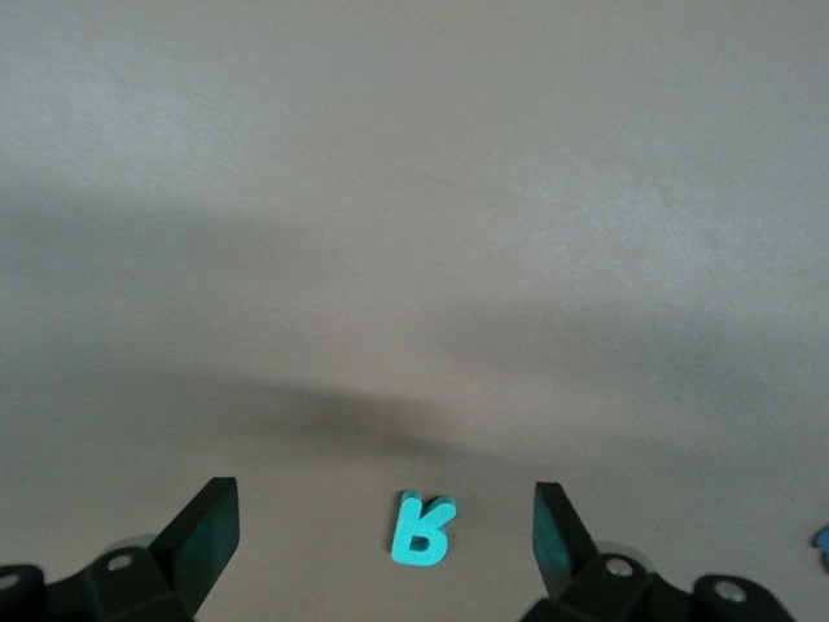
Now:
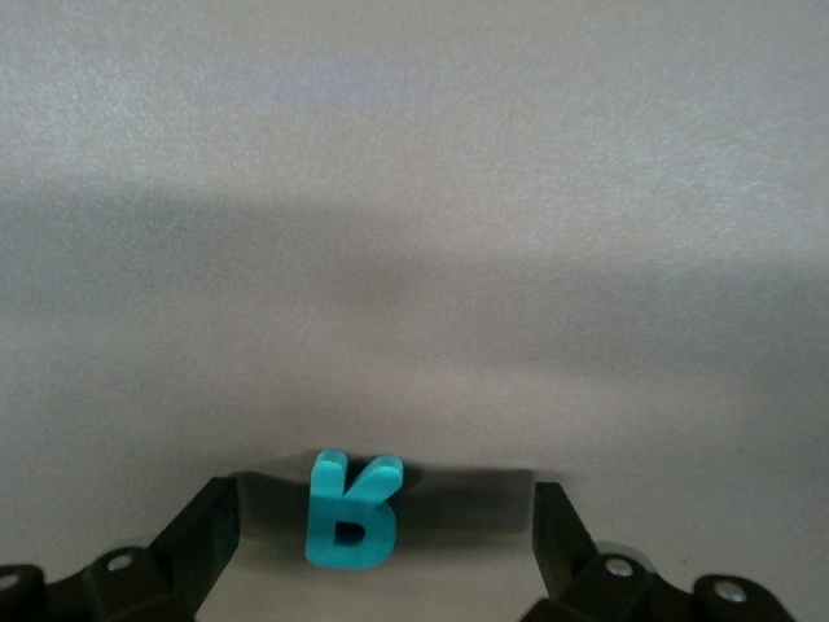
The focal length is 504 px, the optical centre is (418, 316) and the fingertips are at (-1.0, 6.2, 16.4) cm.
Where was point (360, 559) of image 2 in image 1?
[425, 558]
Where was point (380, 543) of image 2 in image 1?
[438, 549]
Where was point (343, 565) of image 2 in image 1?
[413, 561]
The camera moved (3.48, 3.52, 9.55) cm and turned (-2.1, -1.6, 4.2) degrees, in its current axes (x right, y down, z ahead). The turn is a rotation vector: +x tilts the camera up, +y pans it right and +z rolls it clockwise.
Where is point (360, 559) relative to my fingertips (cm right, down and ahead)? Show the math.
In image 1: (425, 558)
Lens distortion: small
With the camera's turn undone = (425, 558) rotated by (2.1, 1.6, -4.2) degrees = (456, 534)
Parallax in x = 456 - 360 = 96 px
Pixels from centre = 456 - 418 = 38 px
Depth = (focal length * move right - pixels from centre * move ahead) / parallax = (504 * 3.48 - 38 * 9.55) / 96 = (1753.92 - 362.9) / 96 = 1391.02 / 96 = 14.5 cm
Right of the camera = (x - centre x) * depth / focal length = (360 - 418) * 14.5 / 504 = -1.7 cm
Down from the camera = (y - centre y) * depth / focal length = (559 - 316) * 14.5 / 504 = 7.0 cm
Offset = (right, down, depth) - fingertips = (-1.7, 7.0, 14.5) - (-1.0, 6.2, 16.4) = (-0.7, 0.8, -1.9) cm
Between the fingers? yes
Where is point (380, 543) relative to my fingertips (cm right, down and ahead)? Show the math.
In image 1: (438, 549)
Lens distortion: small
With the camera's turn undone = (438, 549) rotated by (2.1, 1.6, -4.2) degrees = (468, 525)
Parallax in x = 468 - 380 = 88 px
Pixels from centre = 468 - 418 = 50 px
Depth = (focal length * move right - pixels from centre * move ahead) / parallax = (504 * 3.48 - 50 * 9.55) / 88 = (1753.92 - 477.5) / 88 = 1276.42 / 88 = 14.5 cm
Right of the camera = (x - centre x) * depth / focal length = (380 - 418) * 14.5 / 504 = -1.1 cm
Down from the camera = (y - centre y) * depth / focal length = (543 - 316) * 14.5 / 504 = 6.5 cm
Offset = (right, down, depth) - fingertips = (-1.1, 6.5, 14.5) - (-1.0, 6.2, 16.4) = (-0.1, 0.3, -1.9) cm
Between the fingers? yes
